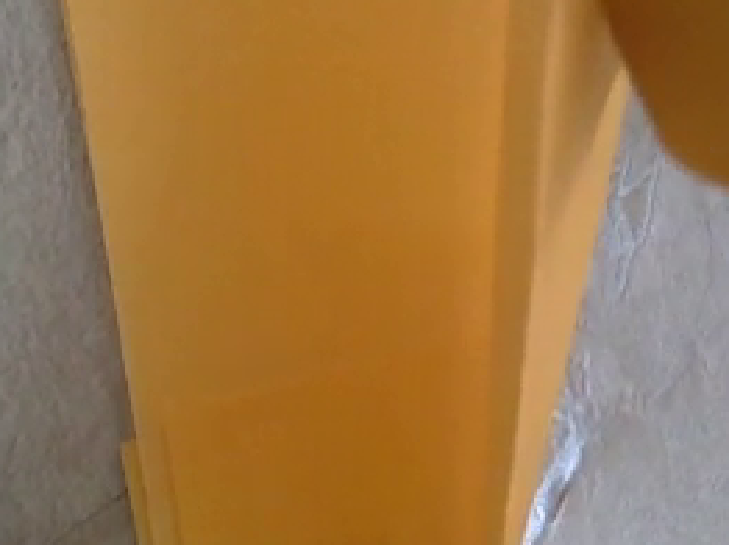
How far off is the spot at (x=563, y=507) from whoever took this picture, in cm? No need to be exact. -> Roughly 11cm from the viewpoint.
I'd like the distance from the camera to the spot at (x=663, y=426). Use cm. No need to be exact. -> The camera is 12cm from the spot at (x=663, y=426).
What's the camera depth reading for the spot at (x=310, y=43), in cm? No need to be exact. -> 10cm, roughly.
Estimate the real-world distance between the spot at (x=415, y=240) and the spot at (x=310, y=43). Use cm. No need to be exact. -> 2cm
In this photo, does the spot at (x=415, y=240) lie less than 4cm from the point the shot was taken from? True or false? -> false
